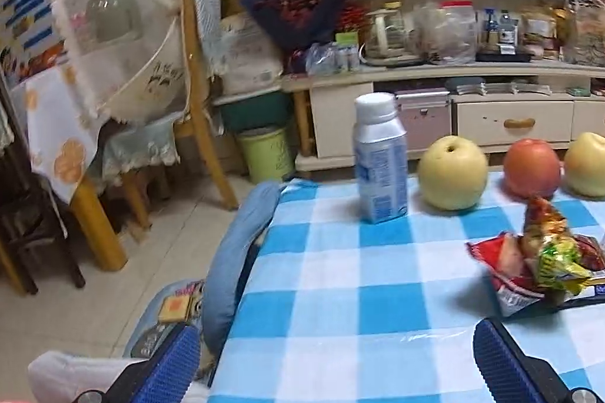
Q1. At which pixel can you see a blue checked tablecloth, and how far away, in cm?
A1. column 342, row 312, 29.2 centimetres

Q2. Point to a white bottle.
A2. column 380, row 162

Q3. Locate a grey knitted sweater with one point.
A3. I can't find the grey knitted sweater in this picture.

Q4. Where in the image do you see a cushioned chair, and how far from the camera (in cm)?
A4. column 224, row 276, 34.6 centimetres

